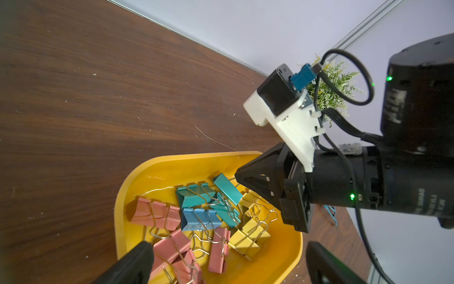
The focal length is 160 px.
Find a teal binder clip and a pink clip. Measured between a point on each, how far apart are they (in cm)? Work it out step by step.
Teal binder clip: at (194, 194), depth ≈ 22.2 cm
Pink clip: at (142, 218), depth ≈ 18.1 cm
Gap across the image ≈ 5.3 cm
Depth gap = 22.2 - 18.1 = 4.1 cm
Straight-line distance = sqrt(gap across the image^2 + depth gap^2) = sqrt(5.3^2 + 4.1^2) = 6.7 cm
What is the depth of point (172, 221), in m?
0.19
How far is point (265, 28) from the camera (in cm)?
46.0
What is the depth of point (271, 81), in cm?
13.6
